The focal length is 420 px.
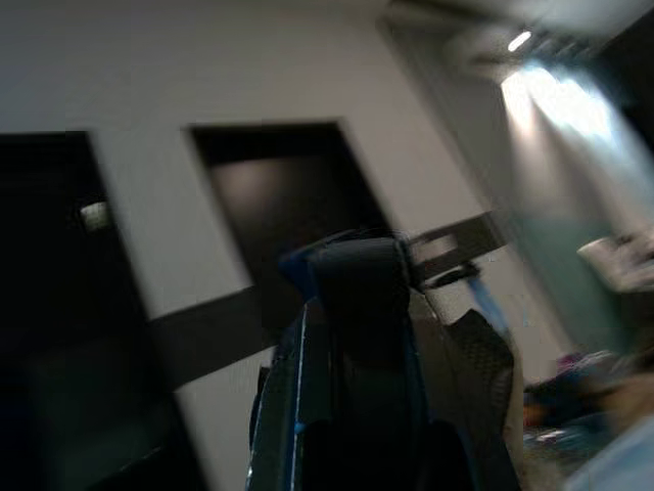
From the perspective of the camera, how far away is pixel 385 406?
0.07 metres

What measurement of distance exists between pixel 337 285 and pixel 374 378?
0.02 meters

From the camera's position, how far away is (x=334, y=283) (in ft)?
0.28

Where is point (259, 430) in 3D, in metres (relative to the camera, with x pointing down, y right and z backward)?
(0.033, -0.012, -0.072)

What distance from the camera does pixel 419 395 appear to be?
7.1 cm

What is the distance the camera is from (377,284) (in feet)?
0.27

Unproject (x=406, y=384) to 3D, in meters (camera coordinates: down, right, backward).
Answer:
(0.026, 0.015, -0.076)

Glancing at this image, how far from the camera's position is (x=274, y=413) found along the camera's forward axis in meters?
0.07

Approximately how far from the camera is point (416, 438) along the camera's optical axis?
0.07 meters

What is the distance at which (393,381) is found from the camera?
0.08 m

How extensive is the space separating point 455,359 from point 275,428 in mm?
34

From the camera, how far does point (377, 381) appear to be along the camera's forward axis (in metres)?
0.08

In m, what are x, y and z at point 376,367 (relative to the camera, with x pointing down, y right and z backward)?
(0.024, 0.010, -0.080)

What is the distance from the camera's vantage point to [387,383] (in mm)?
77
